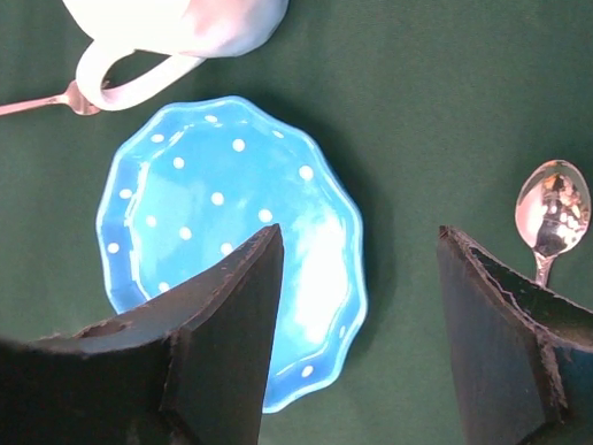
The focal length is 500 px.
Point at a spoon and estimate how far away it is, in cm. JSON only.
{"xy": [554, 196], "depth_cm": 23.8}
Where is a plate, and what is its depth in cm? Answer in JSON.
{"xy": [218, 171], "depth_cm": 31.4}
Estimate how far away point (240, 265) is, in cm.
10.9
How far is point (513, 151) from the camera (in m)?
0.26
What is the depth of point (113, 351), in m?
0.05
